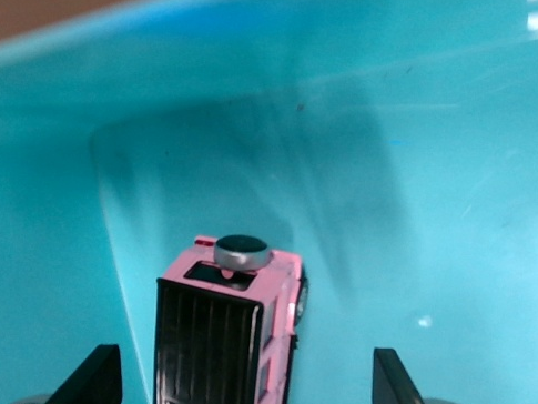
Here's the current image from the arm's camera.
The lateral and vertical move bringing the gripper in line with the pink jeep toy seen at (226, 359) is 1.0 cm to the left and 0.3 cm down.
